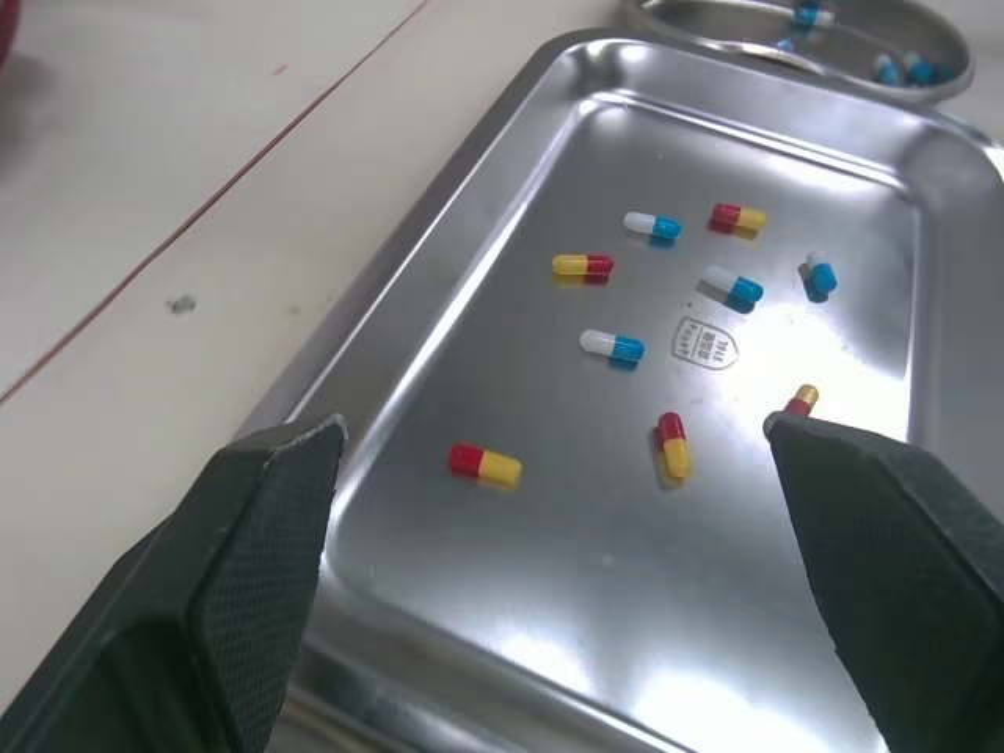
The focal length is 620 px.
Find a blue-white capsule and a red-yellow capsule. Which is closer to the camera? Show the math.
Blue-white capsule: at (719, 278), depth ~ 23.3 cm
Red-yellow capsule: at (675, 446), depth ~ 19.0 cm
Compare the depths: 19.0 < 23.3
Closer to the camera: red-yellow capsule
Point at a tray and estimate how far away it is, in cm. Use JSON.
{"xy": [601, 607], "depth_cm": 16.5}
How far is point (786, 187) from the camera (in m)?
0.272
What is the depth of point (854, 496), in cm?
7.7
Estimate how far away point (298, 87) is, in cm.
29.1
